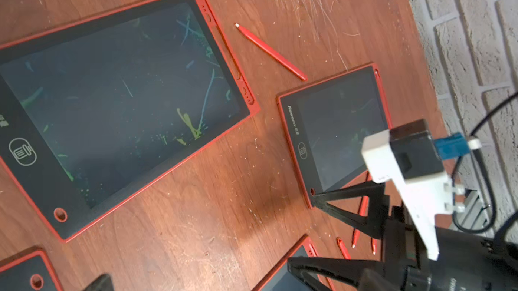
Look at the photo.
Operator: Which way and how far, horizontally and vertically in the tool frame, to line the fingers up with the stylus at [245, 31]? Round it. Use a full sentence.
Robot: In the tool frame, pointing the fingers straight at the stylus at [245, 31] calls for a shift of 1cm right and 6cm up.
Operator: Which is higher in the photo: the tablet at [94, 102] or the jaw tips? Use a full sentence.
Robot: The tablet at [94, 102] is higher in the photo.
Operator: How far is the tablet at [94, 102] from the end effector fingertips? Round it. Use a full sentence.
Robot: The separation between the fingertips and the tablet at [94, 102] measures 19cm.
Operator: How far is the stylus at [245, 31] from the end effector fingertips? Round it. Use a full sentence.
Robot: The separation between the fingertips and the stylus at [245, 31] measures 26cm.
